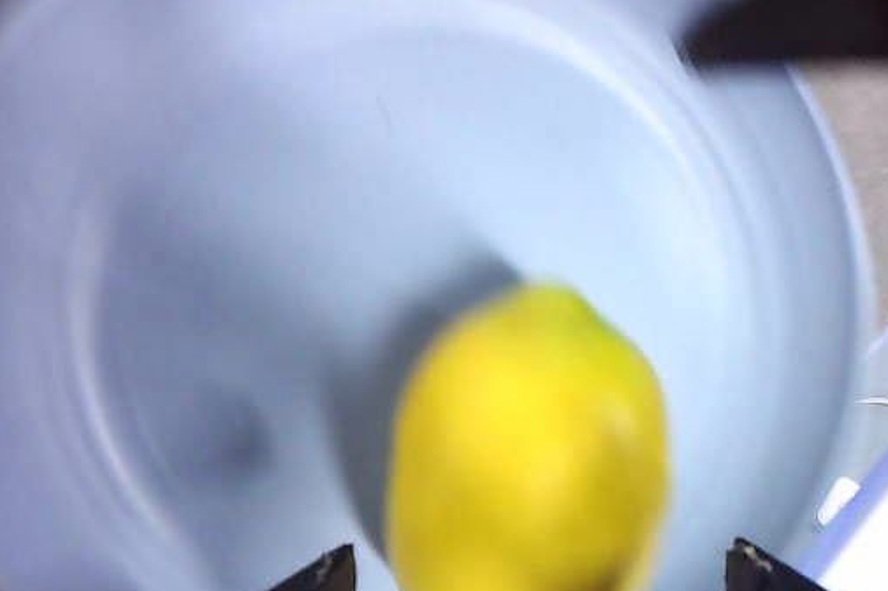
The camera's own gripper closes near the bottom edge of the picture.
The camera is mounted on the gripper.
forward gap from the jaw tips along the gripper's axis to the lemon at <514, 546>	0.053 m
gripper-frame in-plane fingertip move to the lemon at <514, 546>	left 0.007 m, then down 0.027 m
